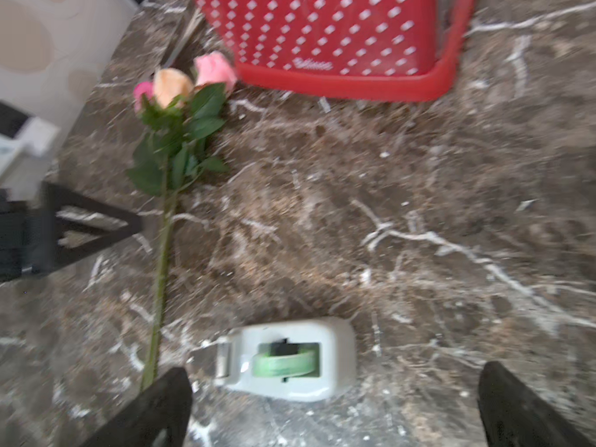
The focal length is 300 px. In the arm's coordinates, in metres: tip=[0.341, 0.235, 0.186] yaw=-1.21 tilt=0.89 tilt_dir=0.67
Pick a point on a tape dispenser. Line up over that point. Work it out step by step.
Tape dispenser: at (293, 359)
Spot straight below the gripper: (406, 353)
Error right in the picture ~ -0.076 m
Error up in the picture ~ -0.003 m
Picture right, in the arm's axes = (cos(yaw), sin(yaw)) = (cos(-1.21), sin(-1.21)) = (0.353, -0.936)
Picture up, in the arm's axes = (-sin(yaw), cos(yaw)) = (0.936, 0.353)
Move = error right * picture right + error up * picture up = -0.076 * (0.353, -0.936) + (-0.003) * (0.936, 0.353) = (-0.030, 0.070) m
New position = tip + move = (0.341, 0.235) + (-0.030, 0.070) = (0.311, 0.305) m
Distance to move = sqrt((-0.030)**2 + 0.070**2) = 0.076 m
Lined up before moving (within 0.02 m)? 0.076 >= 0.02, so no
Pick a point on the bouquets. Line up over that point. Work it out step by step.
Bouquets: at (175, 133)
Spot straight below the gripper: (406, 353)
Error right in the picture ~ -0.272 m
Error up in the picture ~ 0.237 m
Picture right, in the arm's axes = (cos(yaw), sin(yaw)) = (cos(-1.21), sin(-1.21)) = (0.353, -0.936)
Picture up, in the arm's axes = (-sin(yaw), cos(yaw)) = (0.936, 0.353)
Move = error right * picture right + error up * picture up = -0.272 * (0.353, -0.936) + 0.237 * (0.936, 0.353) = (0.126, 0.338) m
New position = tip + move = (0.341, 0.235) + (0.126, 0.338) = (0.467, 0.573) m
Distance to move = sqrt(0.126**2 + 0.338**2) = 0.361 m
Lined up before moving (within 0.02 m)? 0.361 >= 0.02, so no
